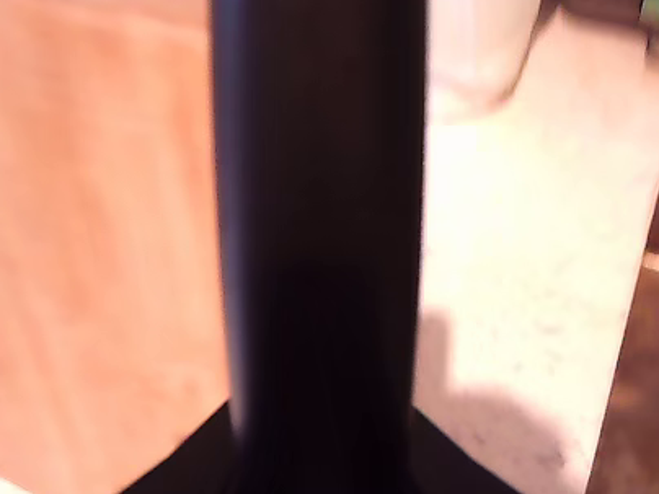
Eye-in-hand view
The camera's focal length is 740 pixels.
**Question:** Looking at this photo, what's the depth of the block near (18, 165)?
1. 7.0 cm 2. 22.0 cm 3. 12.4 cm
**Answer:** 2

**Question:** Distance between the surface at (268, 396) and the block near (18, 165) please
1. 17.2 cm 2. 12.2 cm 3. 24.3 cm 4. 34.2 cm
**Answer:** 1

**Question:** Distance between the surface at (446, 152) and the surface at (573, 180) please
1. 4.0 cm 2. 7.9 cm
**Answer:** 2

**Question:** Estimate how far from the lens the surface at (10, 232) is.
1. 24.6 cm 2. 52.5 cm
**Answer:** 1

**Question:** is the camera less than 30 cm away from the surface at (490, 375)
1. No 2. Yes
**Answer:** 1

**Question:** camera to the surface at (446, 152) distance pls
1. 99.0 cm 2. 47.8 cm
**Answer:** 2

